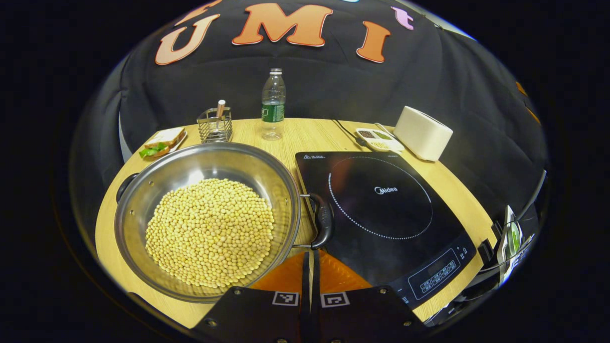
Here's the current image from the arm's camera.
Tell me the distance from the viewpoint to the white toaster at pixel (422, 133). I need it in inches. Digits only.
15.4
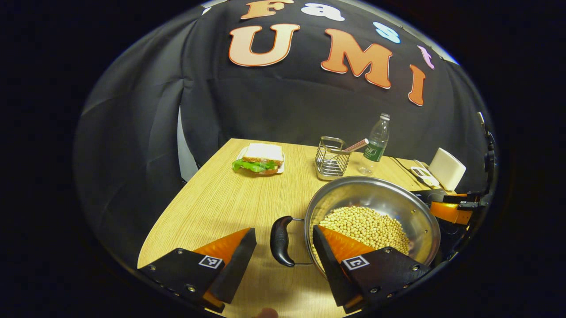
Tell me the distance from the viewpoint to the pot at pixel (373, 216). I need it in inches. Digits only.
8.8
